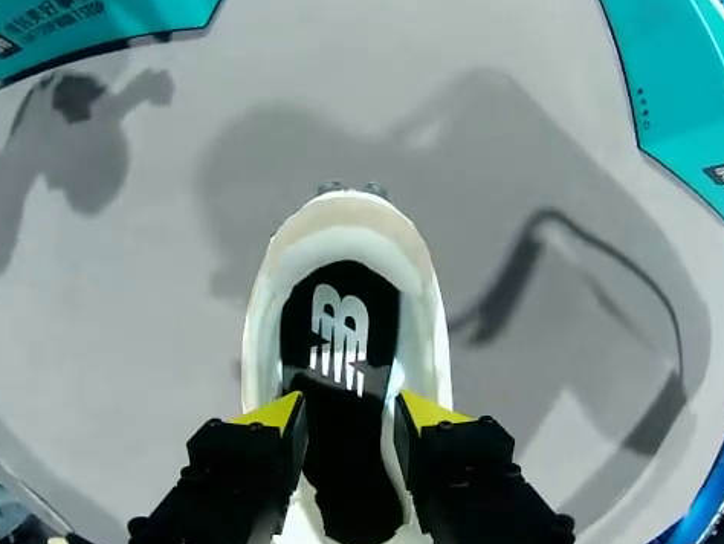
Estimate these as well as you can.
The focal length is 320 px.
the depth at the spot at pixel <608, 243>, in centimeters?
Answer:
21.5cm
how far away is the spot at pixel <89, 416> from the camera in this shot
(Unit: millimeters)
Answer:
186mm
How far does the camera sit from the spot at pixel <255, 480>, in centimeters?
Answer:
6.4cm
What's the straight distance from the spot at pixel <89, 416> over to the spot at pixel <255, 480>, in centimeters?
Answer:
25.4cm
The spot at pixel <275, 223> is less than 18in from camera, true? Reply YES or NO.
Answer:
YES
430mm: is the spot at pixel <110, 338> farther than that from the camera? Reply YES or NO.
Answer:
NO
